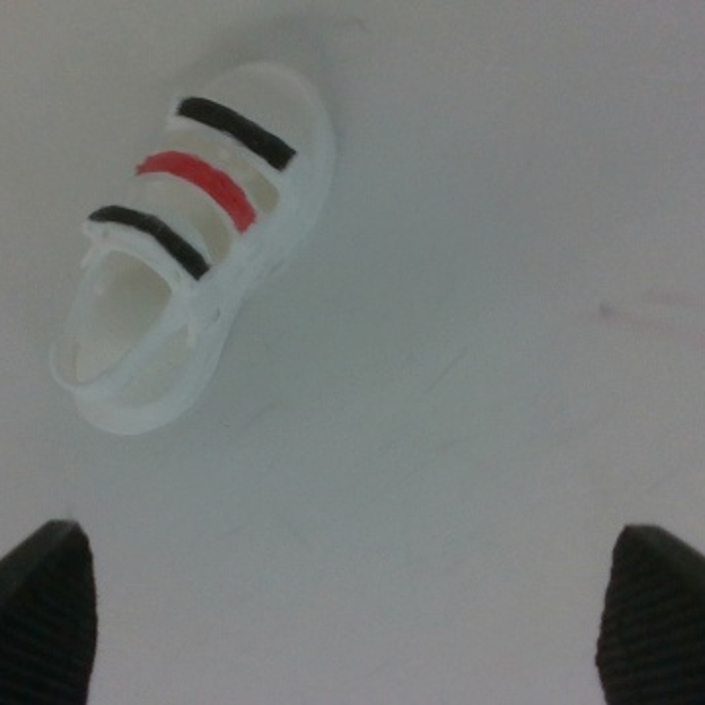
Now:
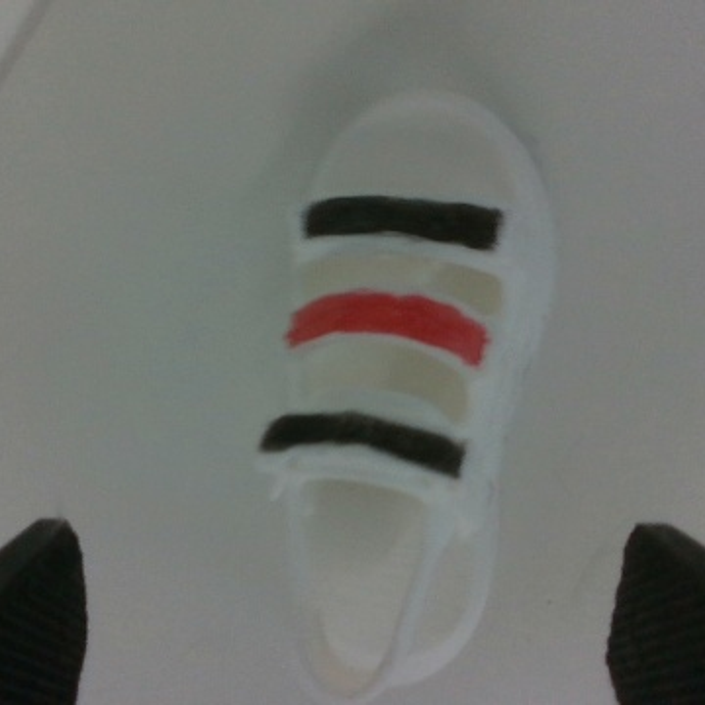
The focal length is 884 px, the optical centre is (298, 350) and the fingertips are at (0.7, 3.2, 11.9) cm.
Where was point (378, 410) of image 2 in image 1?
[171, 223]
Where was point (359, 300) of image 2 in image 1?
[190, 160]
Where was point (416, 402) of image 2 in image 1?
[196, 233]
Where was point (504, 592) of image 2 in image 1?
[202, 406]
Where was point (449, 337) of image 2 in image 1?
[232, 207]
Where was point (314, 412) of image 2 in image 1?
[132, 208]
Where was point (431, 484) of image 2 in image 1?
[181, 279]
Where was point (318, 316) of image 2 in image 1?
[162, 160]
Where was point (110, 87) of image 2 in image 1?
out of view
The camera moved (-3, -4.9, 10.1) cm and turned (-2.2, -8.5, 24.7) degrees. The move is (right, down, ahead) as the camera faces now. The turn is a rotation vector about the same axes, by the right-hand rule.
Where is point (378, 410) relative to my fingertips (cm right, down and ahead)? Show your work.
Same point in image 1: (171, 223)
Lens distortion: small
Corrected for the turn = (171, 223) rotated by (2.2, 8.5, -24.7) degrees = (251, 228)
Disparity in y = 228 - 410 = -182 px
Pixels from centre = 228 - 350 = -122 px
Depth = (focal length * move down - pixels from centre * move ahead) / disparity = (884 * (-4.9) - (-122) * 10.1) / (-182) = (-4331.6 - (-1232.2)) / (-182) = -3099.4 / (-182) = 17.0 cm
Right of the camera = (x - centre x) * depth / focal length = (378 - 298) * 17.0 / 884 = 1.5 cm
Down from the camera = (y - centre y) * depth / focal length = (410 - 350) * 17.0 / 884 = 1.2 cm
Offset = (right, down, depth) - fingertips = (1.5, 1.2, 17.0) - (0.7, 3.2, 11.9) = (0.8, -2.0, 5.1) cm
Between the fingers? no
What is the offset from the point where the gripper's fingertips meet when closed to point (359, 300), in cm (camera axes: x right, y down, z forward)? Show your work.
Same point in image 1: (190, 160)
Lens distortion: small
Corrected for the turn = (190, 160) rotated by (2.2, 8.5, -24.7) degrees = (241, 163)
Disparity in y = 163 - 300 = -137 px
Pixels from centre = 163 - 350 = -187 px
Depth = (focal length * move down - pixels from centre * move ahead) / disparity = (884 * (-4.9) - (-187) * 10.1) / (-137) = (-4331.6 - (-1888.7)) / (-137) = -2442.9 / (-137) = 17.8 cm
Right of the camera = (x - centre x) * depth / focal length = (359 - 298) * 17.8 / 884 = 1.2 cm
Down from the camera = (y - centre y) * depth / focal length = (300 - 350) * 17.8 / 884 = -1.0 cm
Offset = (right, down, depth) - fingertips = (1.2, -1.0, 17.8) - (0.7, 3.2, 11.9) = (0.5, -4.2, 5.9) cm
Between the fingers? no
